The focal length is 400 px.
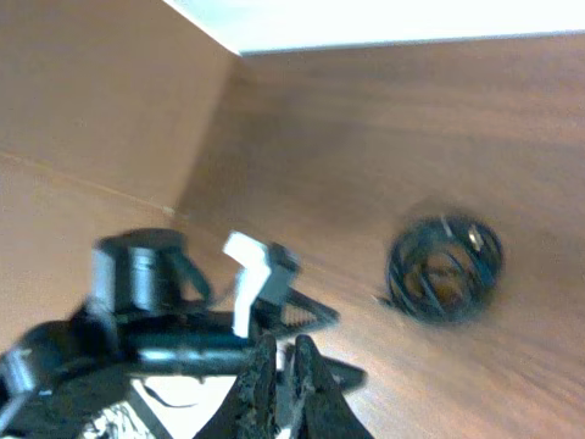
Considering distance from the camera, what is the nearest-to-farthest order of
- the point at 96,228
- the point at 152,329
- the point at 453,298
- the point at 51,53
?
the point at 152,329 < the point at 453,298 < the point at 51,53 < the point at 96,228

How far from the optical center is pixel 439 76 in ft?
1.94

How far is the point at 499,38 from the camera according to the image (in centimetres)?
54.7

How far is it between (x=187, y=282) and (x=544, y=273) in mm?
383

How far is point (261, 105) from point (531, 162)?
0.54 meters

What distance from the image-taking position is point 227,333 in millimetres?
332

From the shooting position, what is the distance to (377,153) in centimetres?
62.5

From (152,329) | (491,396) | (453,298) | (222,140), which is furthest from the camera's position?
(222,140)

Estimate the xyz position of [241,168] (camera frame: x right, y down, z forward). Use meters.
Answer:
(-0.106, -0.106, 0.828)

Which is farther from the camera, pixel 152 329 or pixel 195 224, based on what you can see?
pixel 195 224

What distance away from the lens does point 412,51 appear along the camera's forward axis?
0.63 metres

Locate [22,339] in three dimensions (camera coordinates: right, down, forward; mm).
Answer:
(-207, 92, 296)

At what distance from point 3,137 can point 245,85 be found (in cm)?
48.9

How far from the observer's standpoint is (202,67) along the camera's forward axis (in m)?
0.90

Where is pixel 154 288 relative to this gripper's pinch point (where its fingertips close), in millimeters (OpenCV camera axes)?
(-106, 19, 211)

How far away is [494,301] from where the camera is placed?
1.523 ft

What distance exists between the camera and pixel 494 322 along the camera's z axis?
45.9 cm

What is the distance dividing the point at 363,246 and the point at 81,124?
1.905 ft

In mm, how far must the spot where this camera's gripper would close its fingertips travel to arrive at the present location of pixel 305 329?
329

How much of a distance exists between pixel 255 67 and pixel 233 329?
2.352 feet

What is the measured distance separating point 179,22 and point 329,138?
440mm

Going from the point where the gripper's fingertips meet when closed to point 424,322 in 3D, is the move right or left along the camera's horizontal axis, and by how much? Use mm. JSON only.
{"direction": "right", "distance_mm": 171}

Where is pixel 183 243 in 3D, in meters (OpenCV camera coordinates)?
(-0.090, 0.020, 0.325)

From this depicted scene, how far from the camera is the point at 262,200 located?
76.3cm

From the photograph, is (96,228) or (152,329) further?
(96,228)

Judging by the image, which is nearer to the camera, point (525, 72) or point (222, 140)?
point (525, 72)

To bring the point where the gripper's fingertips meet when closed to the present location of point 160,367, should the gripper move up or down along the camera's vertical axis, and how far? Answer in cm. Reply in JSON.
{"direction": "down", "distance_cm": 8.5}
